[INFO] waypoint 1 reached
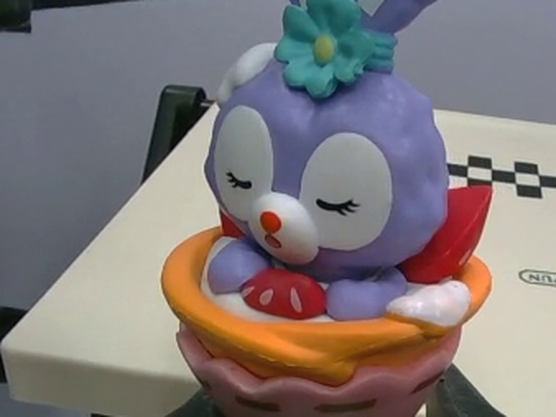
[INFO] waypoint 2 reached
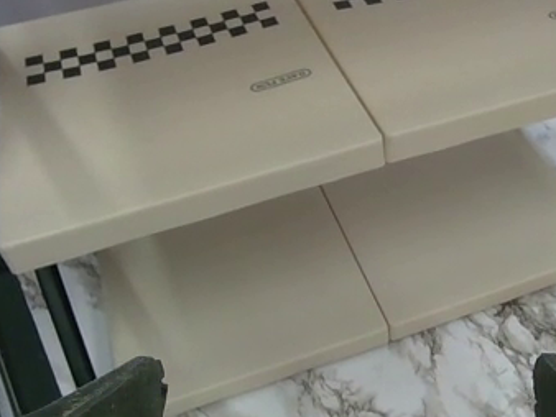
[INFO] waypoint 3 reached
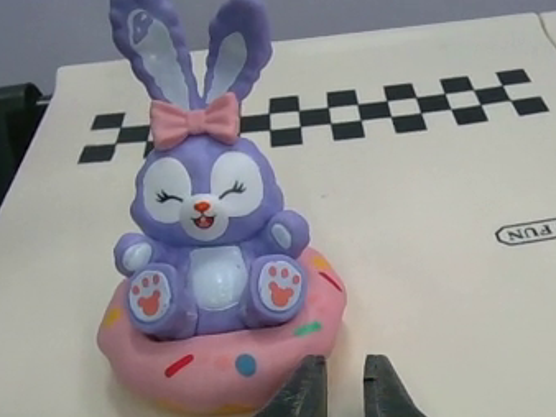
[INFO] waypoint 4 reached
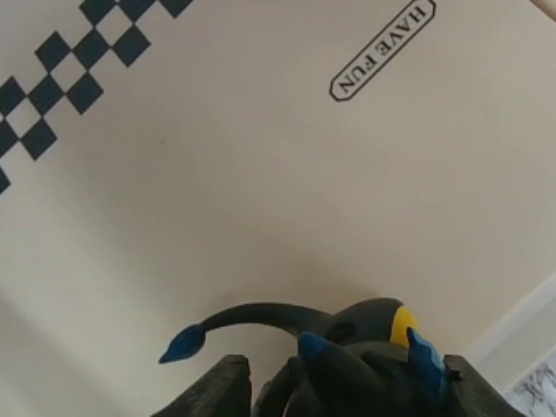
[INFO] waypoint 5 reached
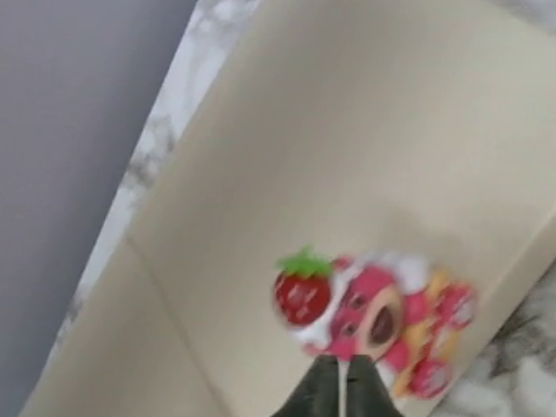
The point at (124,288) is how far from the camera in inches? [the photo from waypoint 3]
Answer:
About 6.5 inches.
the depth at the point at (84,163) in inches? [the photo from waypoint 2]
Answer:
About 16.4 inches.
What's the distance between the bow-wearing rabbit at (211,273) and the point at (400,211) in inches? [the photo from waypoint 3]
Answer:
About 3.3 inches.
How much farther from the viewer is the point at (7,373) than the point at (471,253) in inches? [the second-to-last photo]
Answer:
About 2.3 inches.
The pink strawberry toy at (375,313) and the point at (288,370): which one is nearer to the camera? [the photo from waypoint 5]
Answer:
The pink strawberry toy at (375,313).
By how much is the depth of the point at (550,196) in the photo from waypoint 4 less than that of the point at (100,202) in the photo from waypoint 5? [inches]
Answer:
14.9 inches.
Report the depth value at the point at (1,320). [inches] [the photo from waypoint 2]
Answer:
About 25.3 inches.
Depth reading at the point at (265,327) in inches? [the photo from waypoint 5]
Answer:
About 12.4 inches.
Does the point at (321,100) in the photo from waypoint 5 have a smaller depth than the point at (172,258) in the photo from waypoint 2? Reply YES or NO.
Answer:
YES.
